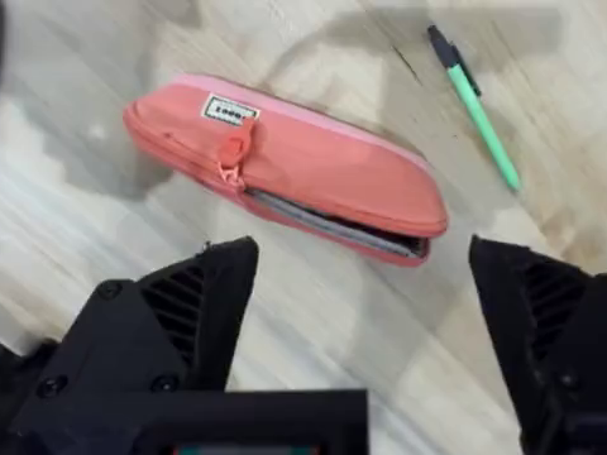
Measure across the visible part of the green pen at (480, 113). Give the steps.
Actual size ≈ 14.3 cm
Edges: (433, 25), (519, 184)
Size in the image = √((519 − 433)² + (184 − 25)²) = 181 px
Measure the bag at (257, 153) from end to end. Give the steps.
Actual size ≈ 22.6 cm
Edges: (127, 106), (446, 221)
Size in the image = √((446 − 127)² + (221 − 106)²) = 339 px
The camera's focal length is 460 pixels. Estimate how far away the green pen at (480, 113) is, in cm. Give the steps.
Distance = focal length × actual size ÷ size in the image = 460 × 14.3 ÷ 181 = 36.3 cm
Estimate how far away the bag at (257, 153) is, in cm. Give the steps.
Distance = focal length × actual size ÷ size in the image = 460 × 22.6 ÷ 339 = 30.7 cm
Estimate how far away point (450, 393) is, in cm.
46.7
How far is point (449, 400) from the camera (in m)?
0.47
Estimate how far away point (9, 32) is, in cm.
33.9
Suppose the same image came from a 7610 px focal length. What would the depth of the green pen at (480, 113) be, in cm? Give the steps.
Distance = focal length × actual size ÷ size in the image = 7610 × 14.3 ÷ 181 = 601.2 cm
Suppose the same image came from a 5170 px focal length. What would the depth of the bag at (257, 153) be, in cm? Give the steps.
Distance = focal length × actual size ÷ size in the image = 5170 × 22.6 ÷ 339 = 344.7 cm
